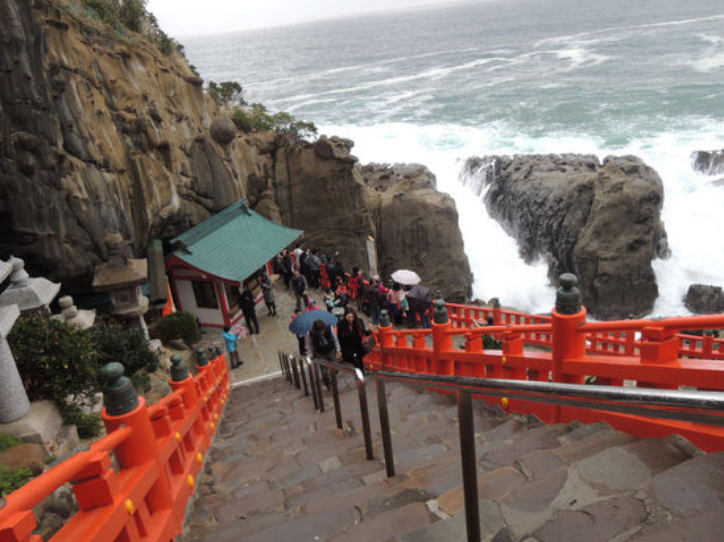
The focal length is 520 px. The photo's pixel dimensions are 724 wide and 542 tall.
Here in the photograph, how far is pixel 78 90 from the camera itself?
40.7ft

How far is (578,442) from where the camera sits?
3608 mm

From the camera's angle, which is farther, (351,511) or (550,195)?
(550,195)

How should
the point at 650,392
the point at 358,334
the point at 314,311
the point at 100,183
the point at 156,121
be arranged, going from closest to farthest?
the point at 650,392
the point at 358,334
the point at 314,311
the point at 100,183
the point at 156,121

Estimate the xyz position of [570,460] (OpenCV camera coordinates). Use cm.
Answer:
(133, 121, 335)

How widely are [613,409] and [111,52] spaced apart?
16679 millimetres

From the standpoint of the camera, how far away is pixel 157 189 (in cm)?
1487

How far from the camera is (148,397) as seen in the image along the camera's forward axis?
9.58 meters

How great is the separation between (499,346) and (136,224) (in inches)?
391

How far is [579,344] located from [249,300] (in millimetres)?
11227

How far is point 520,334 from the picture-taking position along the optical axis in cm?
544

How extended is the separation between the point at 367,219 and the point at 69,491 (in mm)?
18903

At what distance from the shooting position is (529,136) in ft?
138

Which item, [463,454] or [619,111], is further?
[619,111]

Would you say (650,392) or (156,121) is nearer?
(650,392)

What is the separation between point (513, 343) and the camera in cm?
548

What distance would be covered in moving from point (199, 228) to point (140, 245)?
2.19 metres

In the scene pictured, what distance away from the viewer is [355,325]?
321 inches

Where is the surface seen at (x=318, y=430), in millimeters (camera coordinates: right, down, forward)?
(-511, 1880, 6237)

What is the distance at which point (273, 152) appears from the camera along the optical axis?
22529mm

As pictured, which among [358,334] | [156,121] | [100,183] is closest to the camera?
[358,334]

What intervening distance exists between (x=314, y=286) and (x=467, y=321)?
9.52m

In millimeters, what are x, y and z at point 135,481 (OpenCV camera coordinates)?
(-1355, 1261, 3186)
